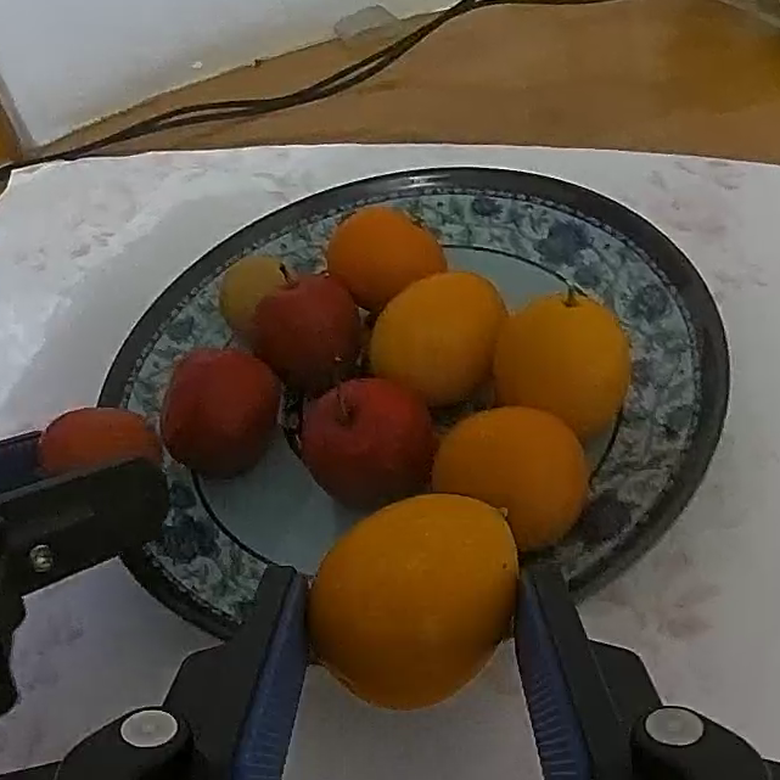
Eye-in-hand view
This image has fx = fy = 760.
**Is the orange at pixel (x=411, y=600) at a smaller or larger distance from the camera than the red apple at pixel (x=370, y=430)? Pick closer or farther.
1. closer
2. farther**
1.

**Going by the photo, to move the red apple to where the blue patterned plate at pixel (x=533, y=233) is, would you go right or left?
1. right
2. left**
1.

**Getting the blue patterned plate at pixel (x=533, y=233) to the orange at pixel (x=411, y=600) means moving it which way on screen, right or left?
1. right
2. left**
2.

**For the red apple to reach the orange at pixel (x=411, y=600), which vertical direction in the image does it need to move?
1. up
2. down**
2.

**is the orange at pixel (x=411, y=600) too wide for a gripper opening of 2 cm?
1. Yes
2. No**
1.

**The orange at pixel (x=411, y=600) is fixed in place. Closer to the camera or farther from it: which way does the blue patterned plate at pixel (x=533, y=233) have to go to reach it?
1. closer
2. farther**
1.

